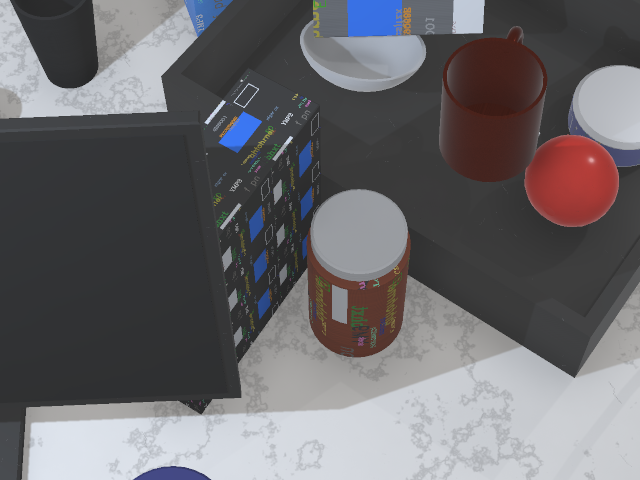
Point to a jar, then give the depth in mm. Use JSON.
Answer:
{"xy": [357, 272], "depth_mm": 943}

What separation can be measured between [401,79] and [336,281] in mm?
219

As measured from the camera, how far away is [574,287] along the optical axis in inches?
42.96

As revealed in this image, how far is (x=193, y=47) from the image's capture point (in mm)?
1119

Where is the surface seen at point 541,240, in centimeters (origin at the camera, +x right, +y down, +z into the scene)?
(18.0, 0.0, 111.2)

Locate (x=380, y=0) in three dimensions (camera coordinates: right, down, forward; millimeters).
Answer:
(49, -193, 1102)

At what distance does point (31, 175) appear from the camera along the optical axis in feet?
2.26

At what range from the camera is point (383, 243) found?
953 mm

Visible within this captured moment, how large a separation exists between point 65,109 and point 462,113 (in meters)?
0.37

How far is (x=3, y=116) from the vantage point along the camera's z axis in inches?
46.39

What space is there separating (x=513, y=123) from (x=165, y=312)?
12.88 inches

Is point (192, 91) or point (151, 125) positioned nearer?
point (151, 125)

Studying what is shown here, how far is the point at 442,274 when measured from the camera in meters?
1.06

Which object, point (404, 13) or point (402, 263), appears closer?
point (402, 263)

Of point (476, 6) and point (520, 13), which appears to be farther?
point (520, 13)

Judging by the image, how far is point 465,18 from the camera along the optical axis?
1.11 m

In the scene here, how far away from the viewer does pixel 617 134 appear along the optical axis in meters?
1.12

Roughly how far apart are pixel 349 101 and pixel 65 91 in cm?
24.8

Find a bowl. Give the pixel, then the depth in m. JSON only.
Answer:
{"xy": [363, 59], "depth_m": 1.154}
